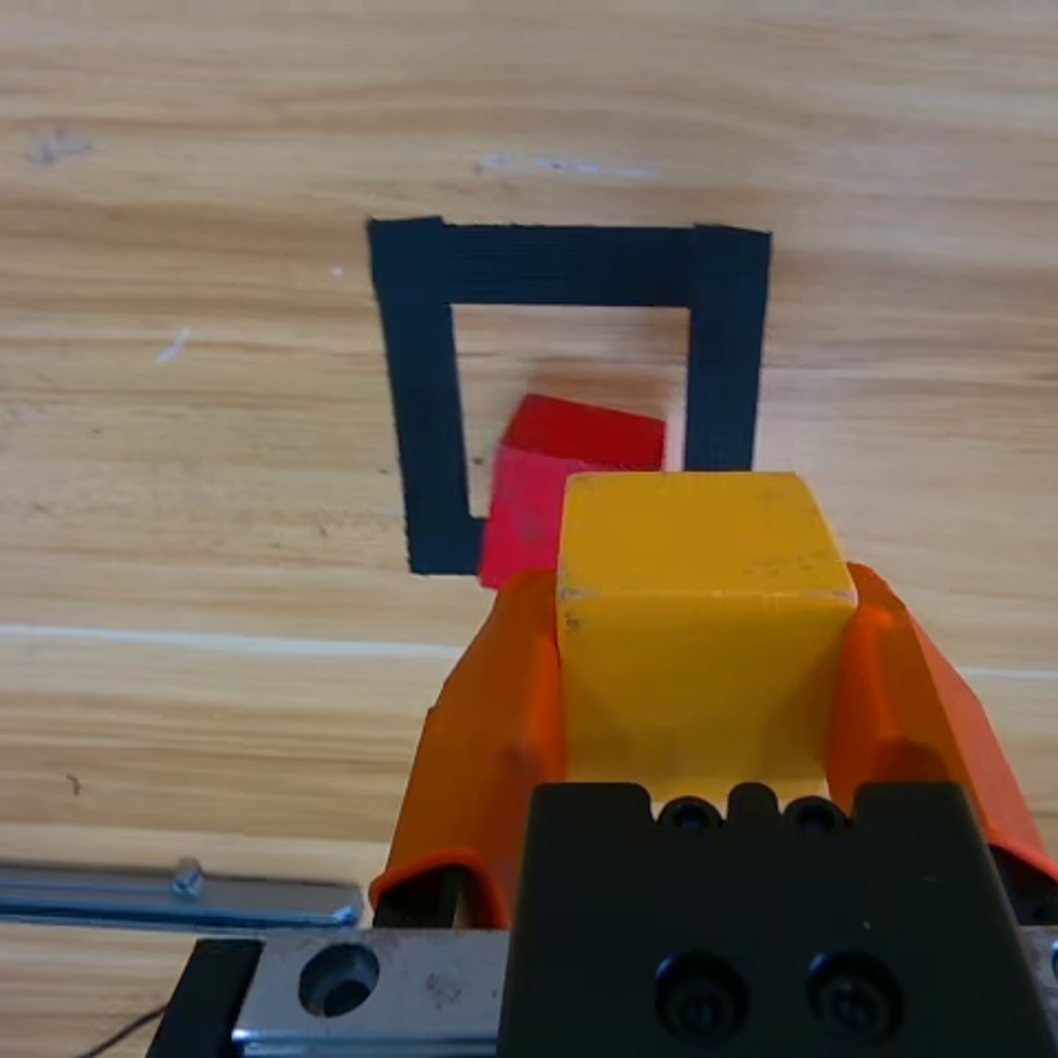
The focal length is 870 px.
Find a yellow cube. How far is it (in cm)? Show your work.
Pixel: (706, 594)
Edges: (558, 635), (840, 635)
Size in pixels = 840 − 558 = 282 px
Real size ≈ 4.0 cm
Depth = focal length × real size ÷ size in pixels = 870 × 4.0 ÷ 282 = 12.3 cm
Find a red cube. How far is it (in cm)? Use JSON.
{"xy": [558, 439], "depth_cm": 21.7}
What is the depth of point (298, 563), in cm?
26.7
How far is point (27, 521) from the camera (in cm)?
26.4
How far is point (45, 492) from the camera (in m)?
0.259
